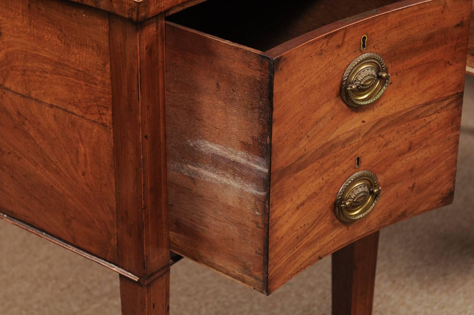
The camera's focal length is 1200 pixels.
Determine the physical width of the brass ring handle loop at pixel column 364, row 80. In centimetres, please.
7.2

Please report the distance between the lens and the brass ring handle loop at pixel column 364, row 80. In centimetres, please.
148.0

